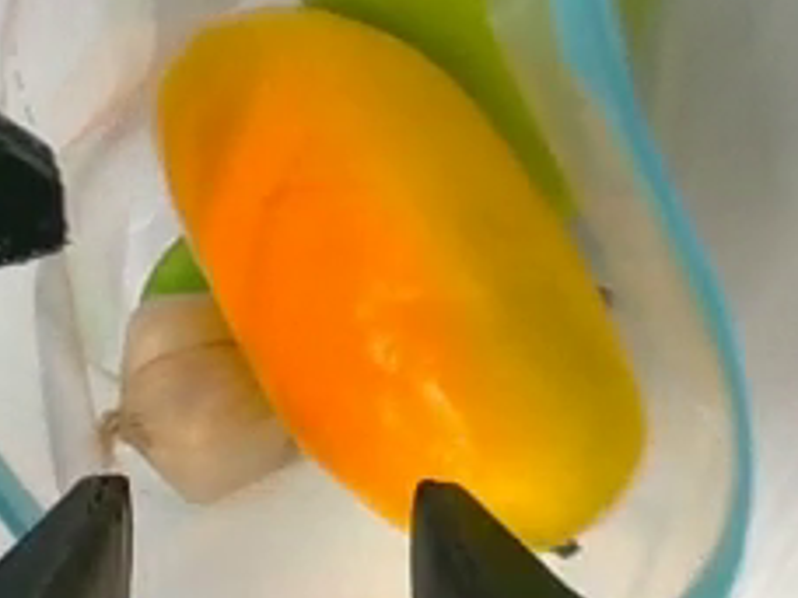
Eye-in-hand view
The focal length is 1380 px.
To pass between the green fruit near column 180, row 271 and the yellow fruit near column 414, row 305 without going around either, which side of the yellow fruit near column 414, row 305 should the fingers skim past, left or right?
left
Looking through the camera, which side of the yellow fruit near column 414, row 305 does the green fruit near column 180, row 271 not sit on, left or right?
right
